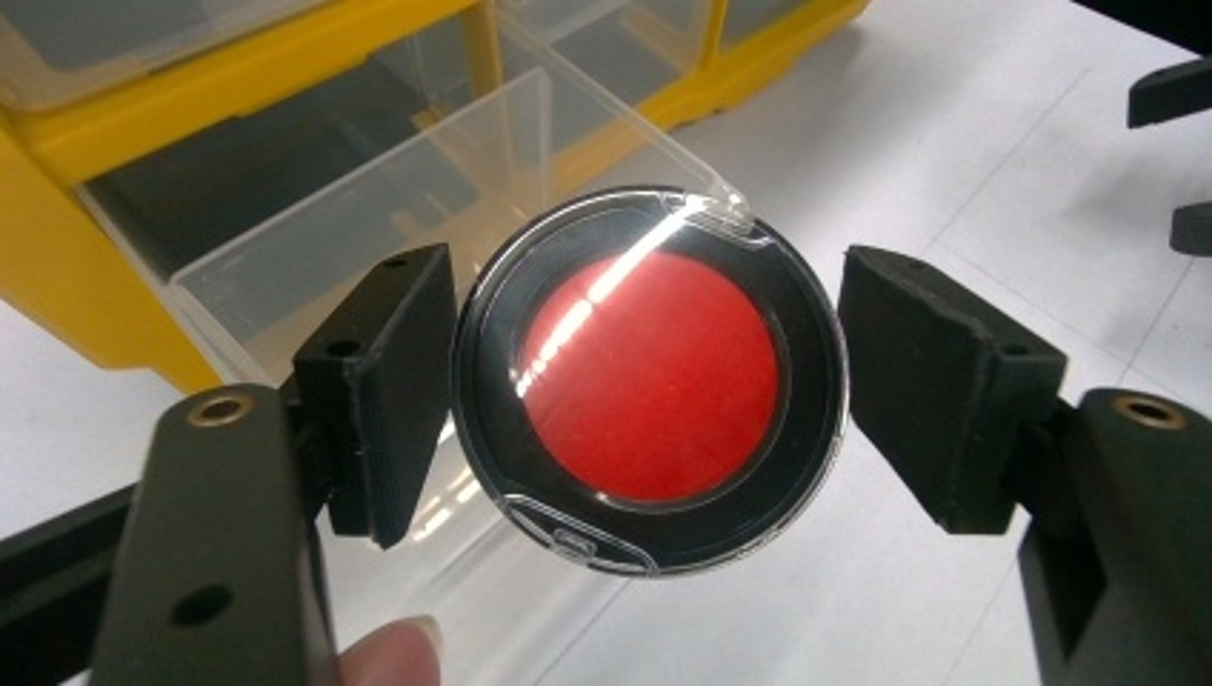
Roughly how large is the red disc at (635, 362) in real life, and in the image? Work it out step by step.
True size ≈ 3.7 cm
Endpoints: (559, 286), (741, 468)
Size in pixels = √((741 - 559)² + (468 - 286)²) = 257 px
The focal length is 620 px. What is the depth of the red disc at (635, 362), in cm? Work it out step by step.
Distance from the camera = focal length · true size / size in pixels = 620 · 3.7 / 257 = 8.9 cm
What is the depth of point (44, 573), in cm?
6.1
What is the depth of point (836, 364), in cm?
9.0
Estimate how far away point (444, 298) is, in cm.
10.0
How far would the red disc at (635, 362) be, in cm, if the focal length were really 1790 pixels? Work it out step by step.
Distance from the camera = focal length · true size / size in pixels = 1790 · 3.7 / 257 = 25.8 cm
